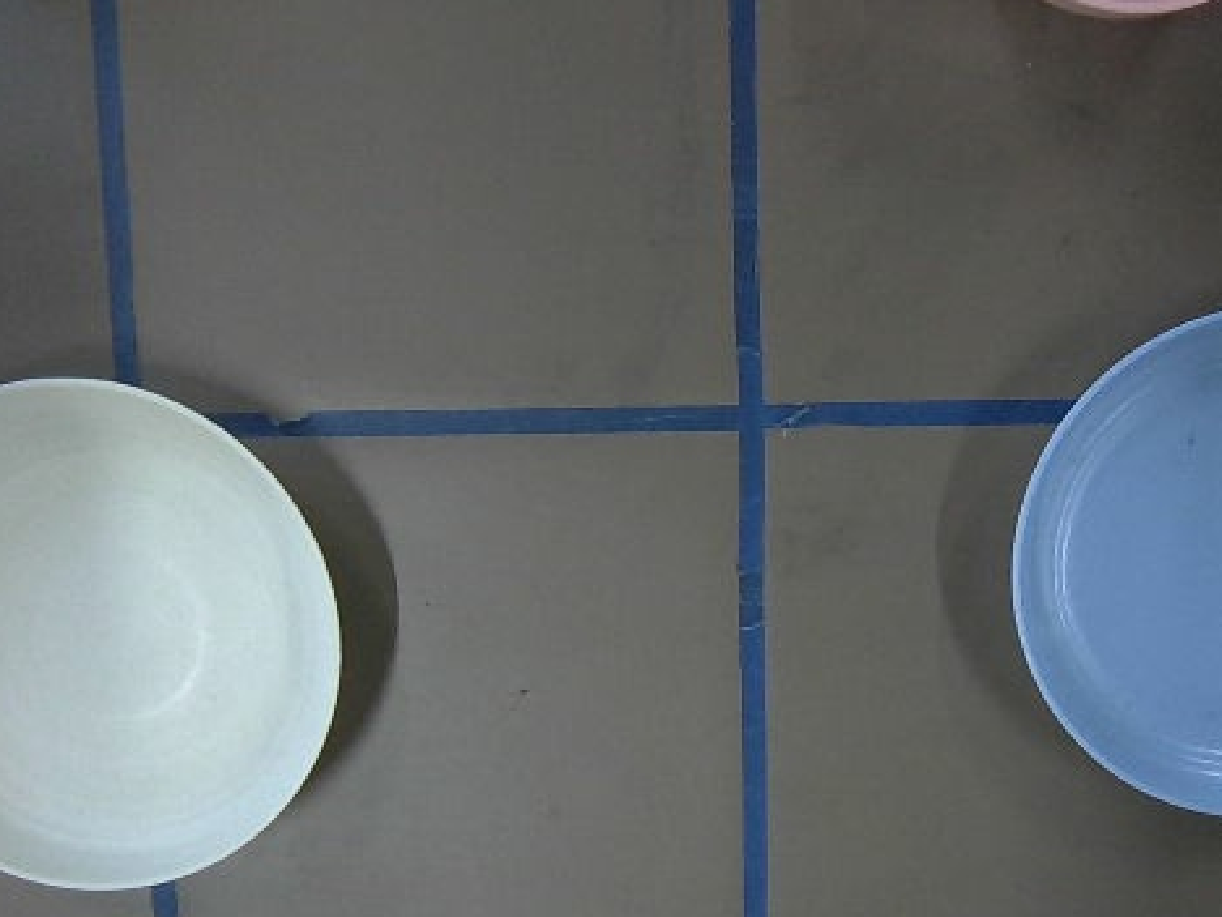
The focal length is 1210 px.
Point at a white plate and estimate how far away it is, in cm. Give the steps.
Pixel: (121, 617)
Endpoints: (121, 387), (121, 886)
Size in the image = 886 − 387 = 499 px
Real size ≈ 19.8 cm
Depth = focal length × real size / size in the image = 1210 × 19.8 / 499 = 48.0 cm
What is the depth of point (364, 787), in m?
0.50
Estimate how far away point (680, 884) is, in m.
0.51
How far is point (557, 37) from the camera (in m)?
0.47
